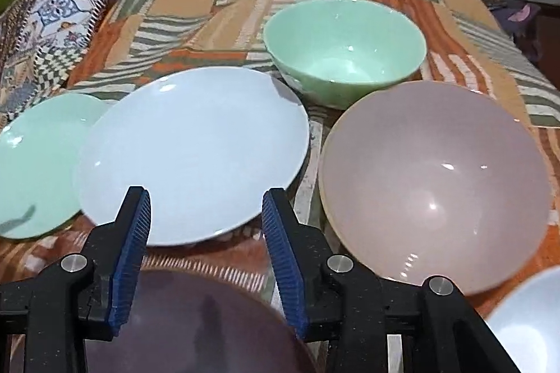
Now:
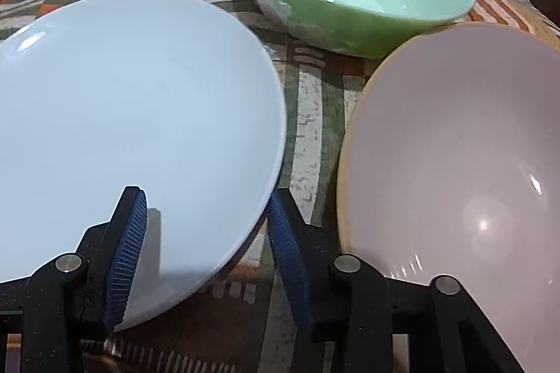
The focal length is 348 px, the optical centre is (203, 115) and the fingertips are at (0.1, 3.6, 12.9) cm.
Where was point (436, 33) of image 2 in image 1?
[381, 91]
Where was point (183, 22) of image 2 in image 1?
[243, 87]
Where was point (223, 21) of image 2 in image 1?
[270, 84]
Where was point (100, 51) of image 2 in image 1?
[190, 112]
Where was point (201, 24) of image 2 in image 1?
[255, 88]
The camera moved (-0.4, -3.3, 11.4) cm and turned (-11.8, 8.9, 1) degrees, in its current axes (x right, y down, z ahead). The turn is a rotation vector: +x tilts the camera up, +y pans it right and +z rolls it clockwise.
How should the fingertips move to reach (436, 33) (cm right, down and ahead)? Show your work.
Match in image 1: (381, 91)
Lens distortion: too large to triangulate
Depth by eye ≈ 12.0 cm
Right of the camera ≈ 9.8 cm
Down from the camera ≈ -3.5 cm
Offset = (right, down, depth) - fingertips = (9.8, -3.5, 12.0) - (0.1, 3.6, 12.9) = (9.7, -7.1, -0.9) cm
If I closed now, would that point be between the fingertips? no
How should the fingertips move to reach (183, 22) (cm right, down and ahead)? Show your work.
Match in image 1: (243, 87)
Lens distortion: small
Without the rotation = (243, 87) rotated by (11.8, -8.9, -1) degrees = (188, 13)
Shift in y = 13 - 22 = -9 px, too small to triangulate
Depth by eye ≈ 16.9 cm
Right of the camera = (x - centre x) · depth / focal length = (183 - 203) · 16.9 / 348 = -1.0 cm
Down from the camera = (y - centre y) · depth / focal length = (22 - 115) · 16.9 / 348 = -4.5 cm
Offset = (right, down, depth) - fingertips = (-1.0, -4.5, 16.9) - (0.1, 3.6, 12.9) = (-1.1, -8.1, 4.0) cm
If I closed now, would that point be between the fingertips? no
